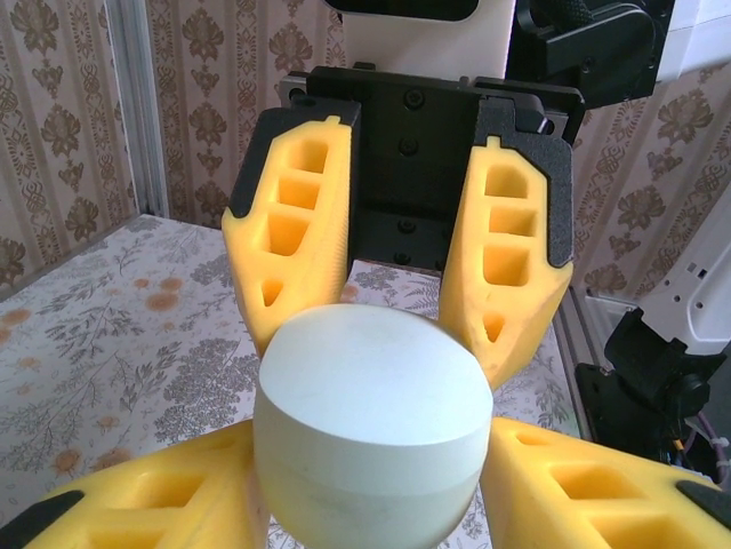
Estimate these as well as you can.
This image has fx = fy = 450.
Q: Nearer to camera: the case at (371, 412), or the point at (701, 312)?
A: The case at (371, 412)
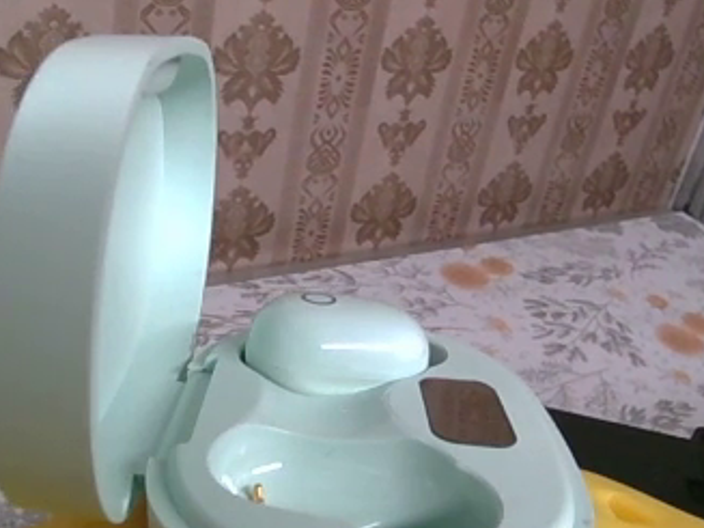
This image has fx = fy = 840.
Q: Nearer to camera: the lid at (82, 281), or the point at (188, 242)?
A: The lid at (82, 281)
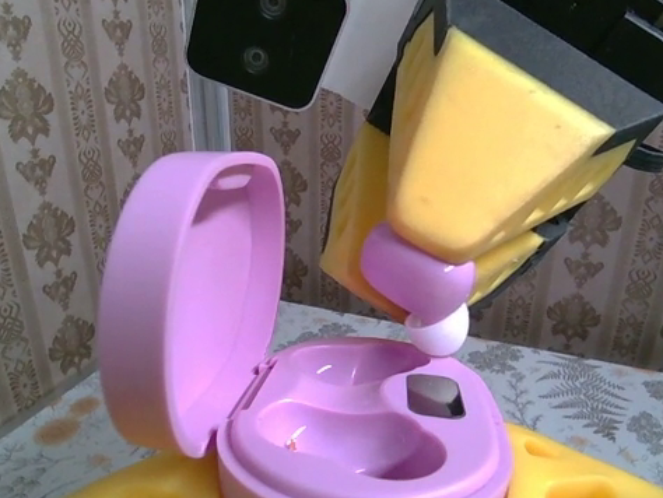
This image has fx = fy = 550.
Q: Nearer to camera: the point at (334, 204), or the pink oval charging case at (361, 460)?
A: The pink oval charging case at (361, 460)
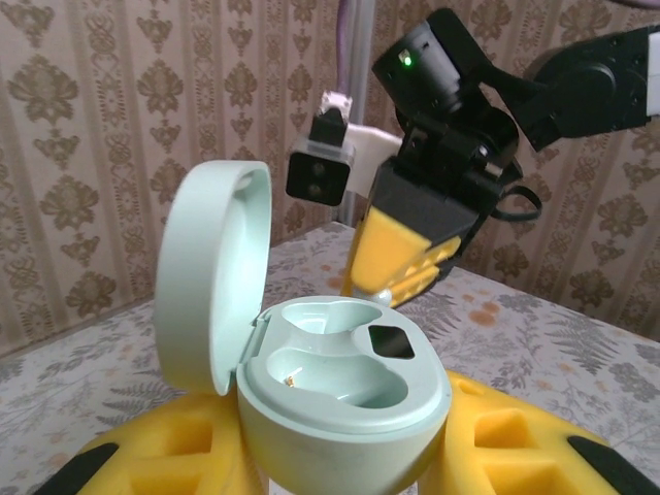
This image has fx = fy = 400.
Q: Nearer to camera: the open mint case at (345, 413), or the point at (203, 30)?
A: The open mint case at (345, 413)
